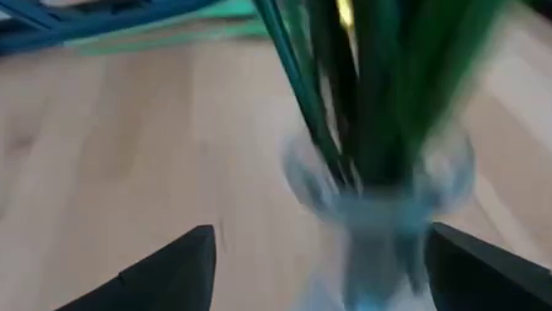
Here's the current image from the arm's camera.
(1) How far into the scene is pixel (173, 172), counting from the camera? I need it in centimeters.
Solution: around 30.7 centimeters
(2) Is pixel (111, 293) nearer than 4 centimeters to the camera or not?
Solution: no
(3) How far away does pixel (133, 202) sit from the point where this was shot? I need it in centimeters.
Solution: around 28.9 centimeters
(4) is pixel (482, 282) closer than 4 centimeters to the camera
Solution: no
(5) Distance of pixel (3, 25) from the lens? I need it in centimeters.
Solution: around 52.5 centimeters
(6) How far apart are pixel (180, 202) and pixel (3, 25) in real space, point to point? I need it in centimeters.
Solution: around 42.7 centimeters
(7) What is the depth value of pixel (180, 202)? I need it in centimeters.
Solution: around 28.2 centimeters
